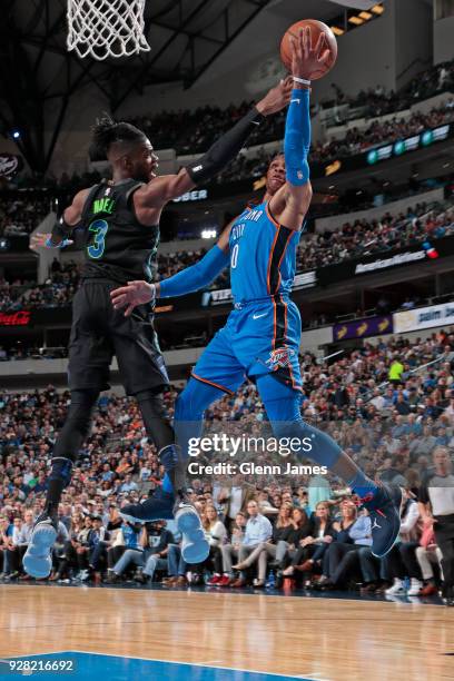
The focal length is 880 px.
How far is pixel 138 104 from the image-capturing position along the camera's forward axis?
149ft

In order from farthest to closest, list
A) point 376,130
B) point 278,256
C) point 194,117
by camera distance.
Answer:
point 194,117 > point 376,130 > point 278,256

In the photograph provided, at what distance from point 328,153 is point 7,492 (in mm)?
21848

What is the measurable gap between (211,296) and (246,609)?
24.7 meters

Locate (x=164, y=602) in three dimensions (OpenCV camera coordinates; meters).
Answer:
(-0.79, 3.31, 11.09)

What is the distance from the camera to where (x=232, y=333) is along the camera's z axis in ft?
17.1

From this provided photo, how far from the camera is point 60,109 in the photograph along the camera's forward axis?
148 feet

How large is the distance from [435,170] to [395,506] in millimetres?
31745

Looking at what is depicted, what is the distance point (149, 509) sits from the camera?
446 cm

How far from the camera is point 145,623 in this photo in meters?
8.71

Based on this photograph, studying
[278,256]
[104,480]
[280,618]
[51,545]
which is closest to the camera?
[51,545]

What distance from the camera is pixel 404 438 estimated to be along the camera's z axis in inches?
426

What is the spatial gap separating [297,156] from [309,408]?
46.0 ft

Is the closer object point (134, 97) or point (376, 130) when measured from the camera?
point (376, 130)

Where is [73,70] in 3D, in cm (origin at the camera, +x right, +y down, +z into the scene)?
(-766, -1350, 4394)

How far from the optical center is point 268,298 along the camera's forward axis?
5227 millimetres

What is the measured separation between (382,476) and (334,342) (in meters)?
21.0

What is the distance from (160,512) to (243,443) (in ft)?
23.1

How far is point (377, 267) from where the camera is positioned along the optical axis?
29.8 m

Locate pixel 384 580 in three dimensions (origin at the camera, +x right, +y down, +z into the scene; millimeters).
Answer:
(2175, 3313, 12133)

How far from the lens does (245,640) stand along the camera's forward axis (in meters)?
7.41

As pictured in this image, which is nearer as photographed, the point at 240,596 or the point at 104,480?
the point at 240,596

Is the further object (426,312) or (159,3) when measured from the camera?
(159,3)
